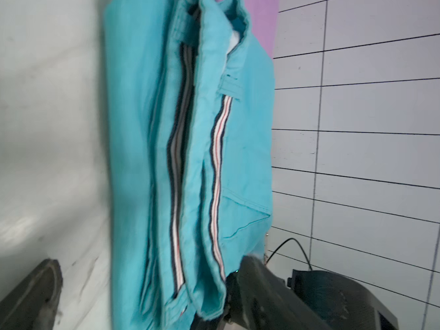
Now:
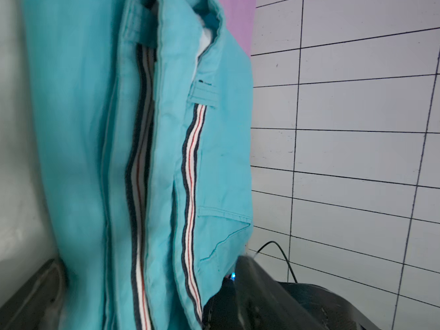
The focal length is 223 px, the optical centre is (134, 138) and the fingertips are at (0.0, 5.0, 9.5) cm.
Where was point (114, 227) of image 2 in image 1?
[158, 186]
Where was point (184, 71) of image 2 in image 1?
[217, 64]
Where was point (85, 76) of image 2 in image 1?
[143, 66]
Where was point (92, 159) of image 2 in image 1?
[144, 131]
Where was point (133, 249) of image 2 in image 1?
[171, 207]
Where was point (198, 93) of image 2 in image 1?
[226, 85]
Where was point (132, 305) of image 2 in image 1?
[170, 253]
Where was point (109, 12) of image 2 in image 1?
[162, 18]
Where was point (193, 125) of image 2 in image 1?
[220, 113]
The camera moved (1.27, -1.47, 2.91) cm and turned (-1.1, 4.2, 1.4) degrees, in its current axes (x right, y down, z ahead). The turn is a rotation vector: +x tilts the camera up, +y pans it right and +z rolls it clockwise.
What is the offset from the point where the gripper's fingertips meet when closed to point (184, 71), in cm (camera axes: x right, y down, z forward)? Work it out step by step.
Same point in image 1: (217, 64)
Lens distortion: small, but non-square pixels can throw off triangulation
Depth ≈ 9.3 cm
Right of the camera ≈ 2.1 cm
Down from the camera ≈ -2.6 cm
Offset = (right, down, depth) - fingertips = (2.1, -2.6, 9.3) - (0.0, 5.0, 9.5) = (2.1, -7.6, -0.2) cm
If I closed now, would that point be between the fingertips? no
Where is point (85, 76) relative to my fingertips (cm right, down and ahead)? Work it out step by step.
Same point in image 1: (143, 66)
Lens distortion: small
With the camera's turn undone = (143, 66) rotated by (1.1, -4.2, -1.4) degrees = (125, 61)
Parallax in x = 125 - 85 = 40 px
Pixels from centre = 125 - 134 = -9 px
Depth = (focal length · move right - pixels from centre · move ahead) / parallax = (223 · 1.27 - (-9) · 2.91) / 40 = (283.21 - (-26.19)) / 40 = 309.4 / 40 = 7.7 cm
Right of the camera = (x - centre x) · depth / focal length = (85 - 134) · 7.7 / 223 = -1.7 cm
Down from the camera = (y - centre y) · depth / focal length = (76 - 138) · 7.7 / 223 = -2.1 cm
Offset = (right, down, depth) - fingertips = (-1.7, -2.1, 7.7) - (0.0, 5.0, 9.5) = (-1.7, -7.1, -1.8) cm
If I closed now, would that point be between the fingertips? no
